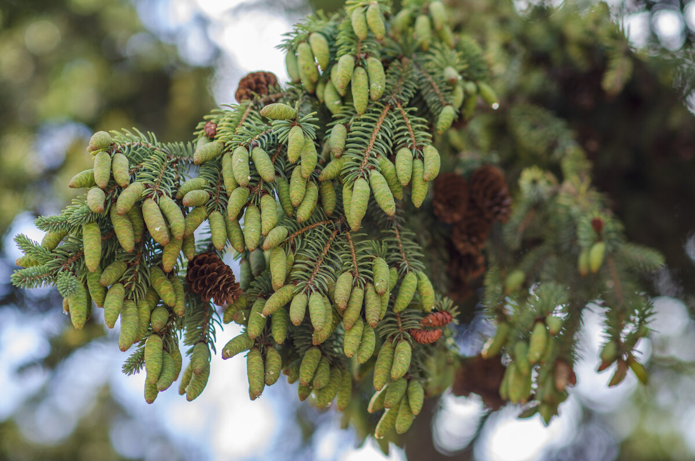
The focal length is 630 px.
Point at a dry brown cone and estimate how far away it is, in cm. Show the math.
Position in the image: (212, 279)
Endpoints: (190, 260), (234, 299)
Apparent span = √((234 − 190)² + (299 − 260)²) = 59 px
Real span ≈ 3.8 cm
Distance = focal length × real span ÷ apparent span = 630 × 3.8 ÷ 59 = 40.6 cm
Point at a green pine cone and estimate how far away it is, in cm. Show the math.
Position in the image: (358, 203)
Endpoints: (354, 231), (362, 177)
Apparent span = √((362 − 354)² + (231 − 177)²) = 55 px
Real span ≈ 3.3 cm
Distance = focal length × real span ÷ apparent span = 630 × 3.3 ÷ 55 = 37.8 cm
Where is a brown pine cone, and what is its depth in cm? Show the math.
Position in the image: (490, 193)
Endpoints: (480, 167), (503, 221)
Apparent span = √((503 − 480)² + (221 − 167)²) = 59 px
Real span ≈ 5.1 cm
Distance = focal length × real span ÷ apparent span = 630 × 5.1 ÷ 59 = 54.5 cm
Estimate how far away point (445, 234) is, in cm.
54.4
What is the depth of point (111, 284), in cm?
37.3
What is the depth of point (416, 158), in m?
0.42
